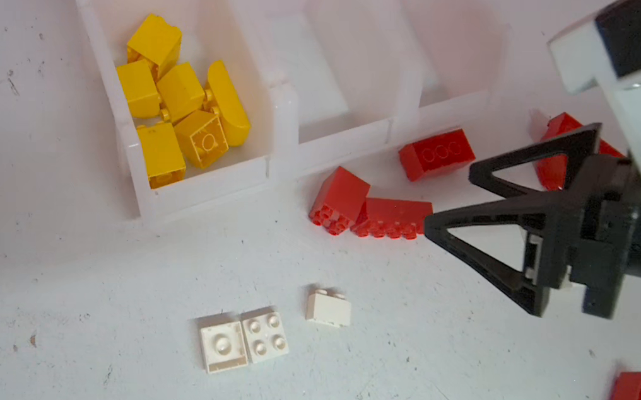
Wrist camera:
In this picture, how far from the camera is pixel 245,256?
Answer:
About 13.8 inches from the camera.
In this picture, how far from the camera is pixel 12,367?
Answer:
About 9.8 inches from the camera.
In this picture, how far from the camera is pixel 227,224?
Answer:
About 13.9 inches from the camera.
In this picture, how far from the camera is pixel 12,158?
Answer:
About 11.6 inches from the camera.
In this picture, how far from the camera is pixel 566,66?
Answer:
About 10.3 inches from the camera.
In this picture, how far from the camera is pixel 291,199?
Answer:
About 15.2 inches from the camera.
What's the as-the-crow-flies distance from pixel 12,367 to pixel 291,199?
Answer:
roughly 10.0 inches
